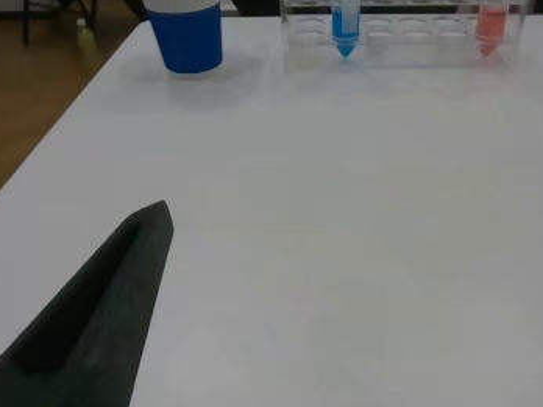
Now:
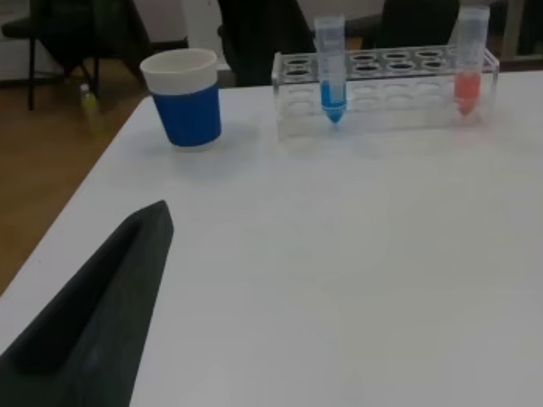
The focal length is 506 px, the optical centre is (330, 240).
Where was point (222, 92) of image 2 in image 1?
[225, 20]
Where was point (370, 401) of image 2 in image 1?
[375, 349]
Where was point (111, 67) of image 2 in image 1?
[110, 3]
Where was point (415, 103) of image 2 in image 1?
[434, 39]
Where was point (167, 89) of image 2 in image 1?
[165, 7]
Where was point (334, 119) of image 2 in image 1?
[345, 52]
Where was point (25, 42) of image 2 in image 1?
out of view
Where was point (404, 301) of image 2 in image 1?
[415, 246]
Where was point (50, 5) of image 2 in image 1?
out of view
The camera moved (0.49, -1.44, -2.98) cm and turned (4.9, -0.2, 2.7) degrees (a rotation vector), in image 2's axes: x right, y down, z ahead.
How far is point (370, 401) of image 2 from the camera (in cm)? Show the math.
Match in image 1: (375, 349)
Lens distortion: small
Without the rotation = (375, 349) rotated by (-4.9, 0.2, -2.7) degrees = (384, 393)
Parallax in x = 384 − 370 = 14 px
Pixels from centre = 384 − 330 = 54 px
Depth = (focal length × move right − pixels from centre × move ahead) / parallax = (506 × 0.49 − 54 × (-2.98)) / 14 = (247.94 − (-160.92)) / 14 = 408.86 / 14 = 29.2 cm
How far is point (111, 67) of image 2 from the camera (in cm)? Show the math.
Match in image 1: (110, 3)
Lens distortion: small
Without the rotation = (110, 3) rotated by (-4.9, 0.2, -2.7) degrees = (110, 64)
Parallax in y = 64 − 67 = -3 px, too small to triangulate
Depth by eye ≈ 303.0 cm
